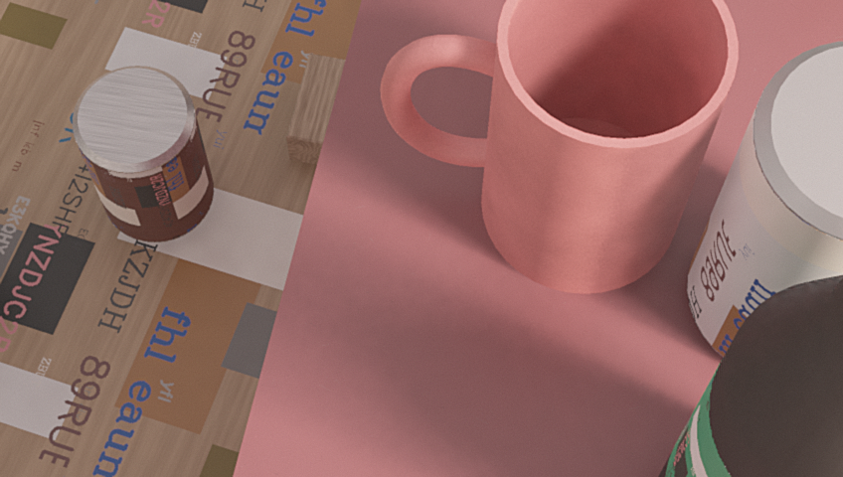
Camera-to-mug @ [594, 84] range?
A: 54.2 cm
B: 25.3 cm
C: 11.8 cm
A

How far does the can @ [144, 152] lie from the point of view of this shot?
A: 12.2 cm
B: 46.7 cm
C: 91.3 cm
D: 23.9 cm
C

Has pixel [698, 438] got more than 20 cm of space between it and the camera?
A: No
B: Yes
B

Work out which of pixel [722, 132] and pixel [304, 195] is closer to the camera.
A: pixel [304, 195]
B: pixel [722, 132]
B

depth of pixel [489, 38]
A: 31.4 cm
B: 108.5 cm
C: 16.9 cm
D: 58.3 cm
D

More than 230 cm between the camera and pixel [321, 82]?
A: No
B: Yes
A

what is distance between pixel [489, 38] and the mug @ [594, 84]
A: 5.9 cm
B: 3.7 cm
A

